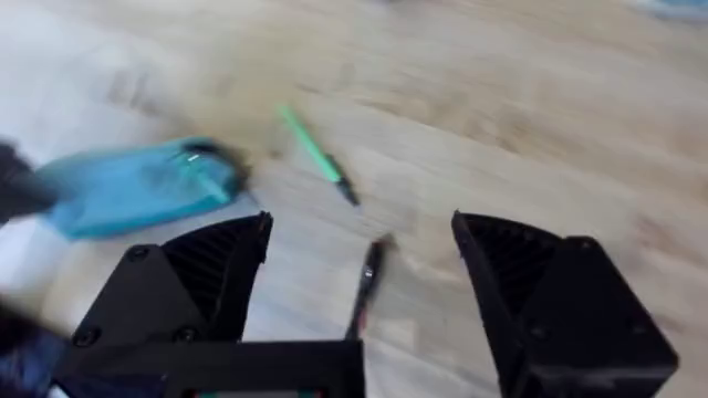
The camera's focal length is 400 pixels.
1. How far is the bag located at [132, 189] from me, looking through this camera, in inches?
15.7 in
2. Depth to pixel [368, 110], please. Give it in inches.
17.7 in
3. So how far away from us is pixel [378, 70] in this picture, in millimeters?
455 mm
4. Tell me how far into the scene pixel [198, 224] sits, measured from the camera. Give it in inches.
18.5 in
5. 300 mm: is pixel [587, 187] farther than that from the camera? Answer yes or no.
yes
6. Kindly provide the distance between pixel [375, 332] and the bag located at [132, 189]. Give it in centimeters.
28.2 cm
